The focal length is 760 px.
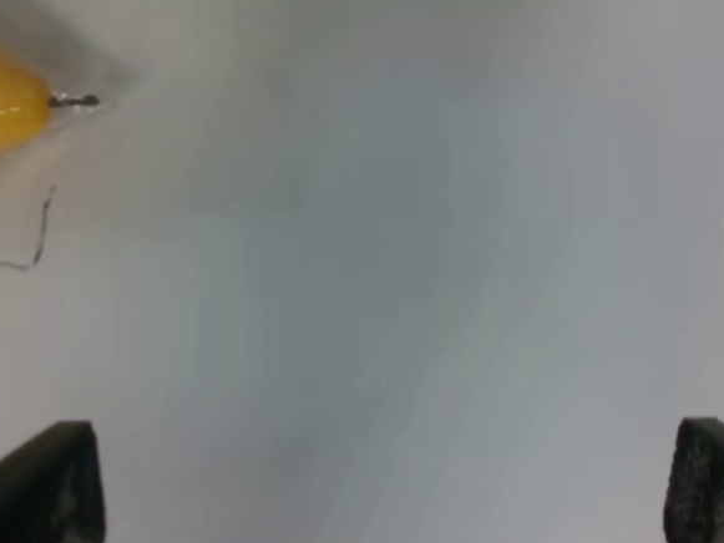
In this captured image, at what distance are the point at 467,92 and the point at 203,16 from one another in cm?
13.4

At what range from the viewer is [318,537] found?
32.6cm

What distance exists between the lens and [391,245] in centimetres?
36.0

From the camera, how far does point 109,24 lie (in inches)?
14.33

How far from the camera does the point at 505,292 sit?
1.191 feet

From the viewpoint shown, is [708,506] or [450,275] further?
[450,275]

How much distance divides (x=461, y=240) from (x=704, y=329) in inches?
4.98

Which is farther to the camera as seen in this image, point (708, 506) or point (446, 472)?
point (446, 472)

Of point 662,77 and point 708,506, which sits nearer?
point 708,506

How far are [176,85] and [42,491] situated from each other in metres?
0.284

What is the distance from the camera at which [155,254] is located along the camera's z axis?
13.55 inches

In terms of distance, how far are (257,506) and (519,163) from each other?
0.670 feet

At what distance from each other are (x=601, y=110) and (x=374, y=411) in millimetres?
193

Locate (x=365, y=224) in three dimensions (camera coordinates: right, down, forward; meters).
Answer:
(0.002, -0.022, 0.361)

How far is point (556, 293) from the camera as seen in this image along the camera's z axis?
0.366 m

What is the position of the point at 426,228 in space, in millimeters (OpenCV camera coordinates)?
(31, -21, 364)

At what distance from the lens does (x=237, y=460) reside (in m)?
0.329

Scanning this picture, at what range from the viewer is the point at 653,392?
0.362 m

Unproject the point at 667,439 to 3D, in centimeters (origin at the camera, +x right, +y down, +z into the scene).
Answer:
(14.3, 7.8, 35.7)

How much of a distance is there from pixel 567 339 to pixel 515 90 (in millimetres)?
128

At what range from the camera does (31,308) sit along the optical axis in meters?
0.333
